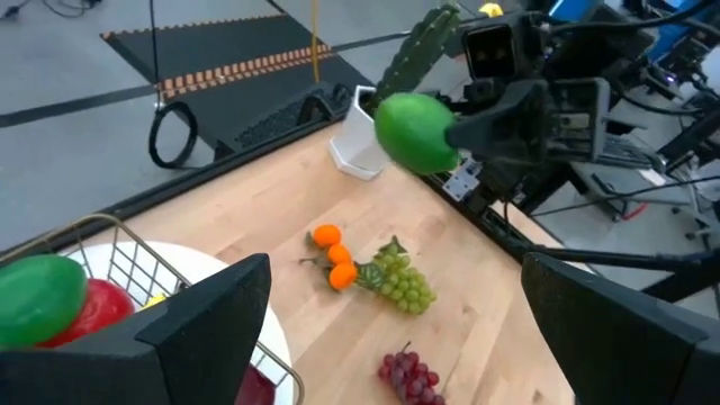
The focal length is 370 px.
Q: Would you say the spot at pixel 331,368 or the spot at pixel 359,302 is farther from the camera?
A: spot at pixel 359,302
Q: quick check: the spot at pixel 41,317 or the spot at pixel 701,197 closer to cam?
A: spot at pixel 41,317
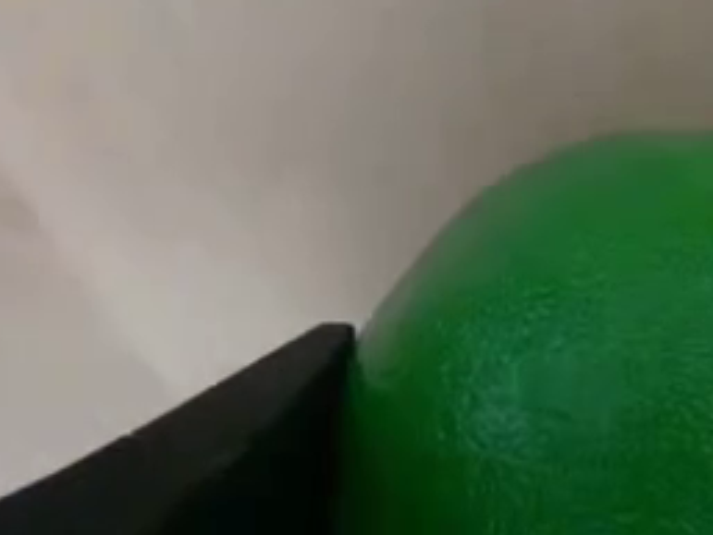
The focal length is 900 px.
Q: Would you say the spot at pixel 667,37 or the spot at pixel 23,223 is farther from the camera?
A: spot at pixel 23,223
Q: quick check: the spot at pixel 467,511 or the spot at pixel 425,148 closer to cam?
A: spot at pixel 467,511
